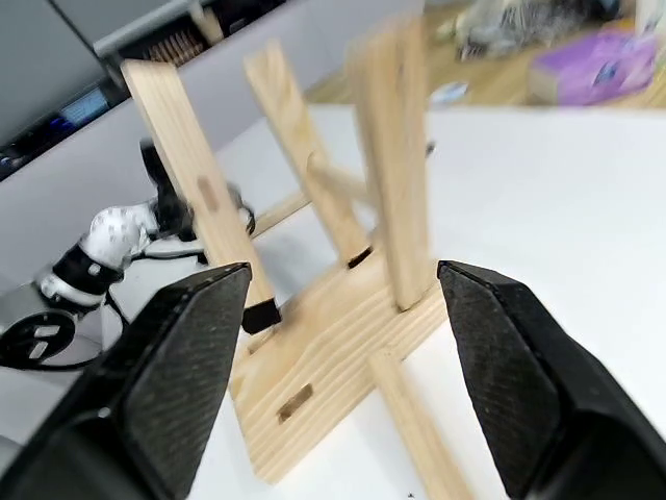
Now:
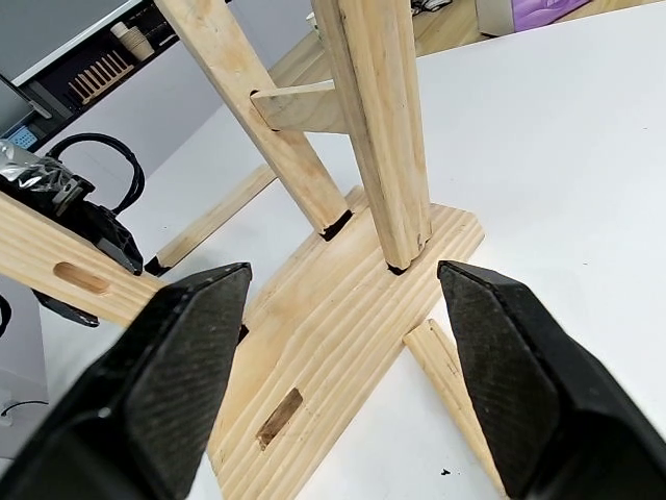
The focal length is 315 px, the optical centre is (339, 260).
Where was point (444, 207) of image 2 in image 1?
hidden
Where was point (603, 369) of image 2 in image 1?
on the gripper
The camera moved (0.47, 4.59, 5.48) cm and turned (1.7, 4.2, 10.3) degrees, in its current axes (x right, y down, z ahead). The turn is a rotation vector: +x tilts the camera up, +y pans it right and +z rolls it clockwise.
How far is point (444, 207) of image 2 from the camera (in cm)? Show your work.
In image 1: hidden, so can't triangulate
Estimated depth ≈ 24.6 cm
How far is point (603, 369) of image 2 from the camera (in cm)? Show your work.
In image 1: it moves with the camera, so can't triangulate
Estimated depth ≈ 5.5 cm
